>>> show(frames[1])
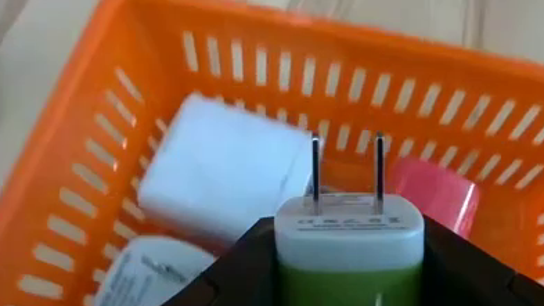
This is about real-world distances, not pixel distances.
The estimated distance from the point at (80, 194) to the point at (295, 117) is 2.6in.
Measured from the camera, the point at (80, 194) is 4.7in away.
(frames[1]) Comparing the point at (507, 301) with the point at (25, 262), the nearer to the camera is the point at (507, 301).
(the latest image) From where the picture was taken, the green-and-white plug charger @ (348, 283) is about 3.2in away.
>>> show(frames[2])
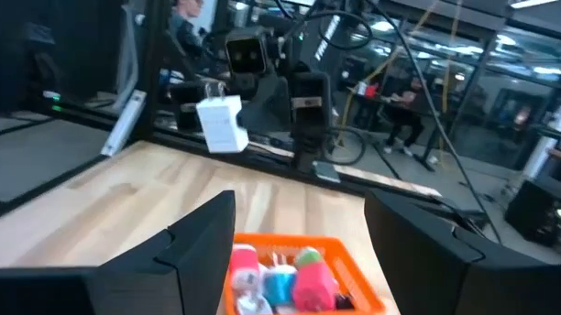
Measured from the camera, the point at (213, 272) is 3.2in away.
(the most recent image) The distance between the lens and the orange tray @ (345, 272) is 13.6in.
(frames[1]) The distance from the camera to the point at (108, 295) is 4.4in.
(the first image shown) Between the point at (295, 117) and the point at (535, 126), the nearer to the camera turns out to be the point at (535, 126).
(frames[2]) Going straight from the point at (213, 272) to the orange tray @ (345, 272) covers 11.7in.
